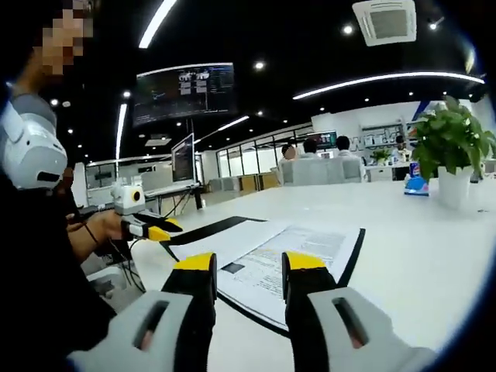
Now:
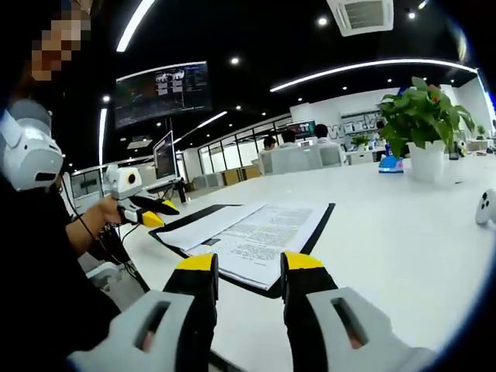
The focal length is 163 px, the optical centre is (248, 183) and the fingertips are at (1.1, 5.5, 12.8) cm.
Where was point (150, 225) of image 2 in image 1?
[156, 239]
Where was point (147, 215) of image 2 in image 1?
[153, 229]
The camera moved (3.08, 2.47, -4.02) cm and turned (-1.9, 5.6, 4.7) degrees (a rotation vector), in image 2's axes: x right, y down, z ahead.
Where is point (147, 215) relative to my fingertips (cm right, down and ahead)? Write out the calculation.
Match in image 1: (153, 229)
Lens distortion: too large to triangulate
Estimated depth ~ 26.8 cm
Right of the camera ~ -19.6 cm
Down from the camera ~ 6.2 cm
Offset = (right, down, depth) - fingertips = (-19.6, 6.2, 26.8) - (1.1, 5.5, 12.8) = (-20.7, 0.7, 14.0) cm
Would the fingertips close on that exact spot? no
